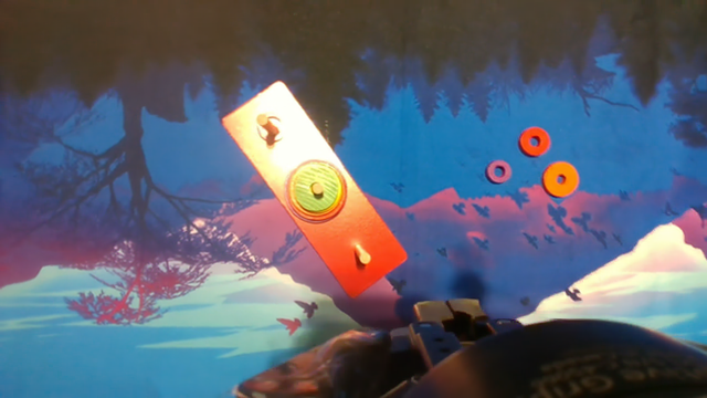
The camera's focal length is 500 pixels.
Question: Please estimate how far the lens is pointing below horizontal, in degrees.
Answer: 86

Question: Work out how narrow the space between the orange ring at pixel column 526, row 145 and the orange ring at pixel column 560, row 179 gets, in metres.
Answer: 0.011

